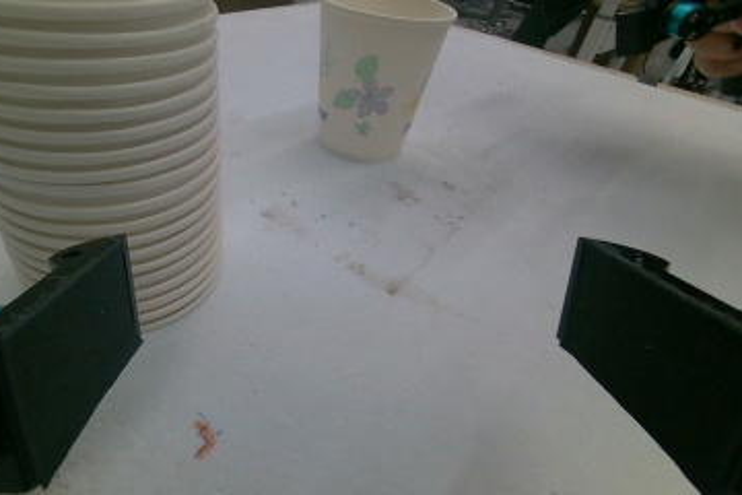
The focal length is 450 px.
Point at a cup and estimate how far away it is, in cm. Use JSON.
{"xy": [382, 40], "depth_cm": 21.8}
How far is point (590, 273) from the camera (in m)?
0.090
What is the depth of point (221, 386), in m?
0.140
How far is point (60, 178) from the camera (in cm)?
11.4
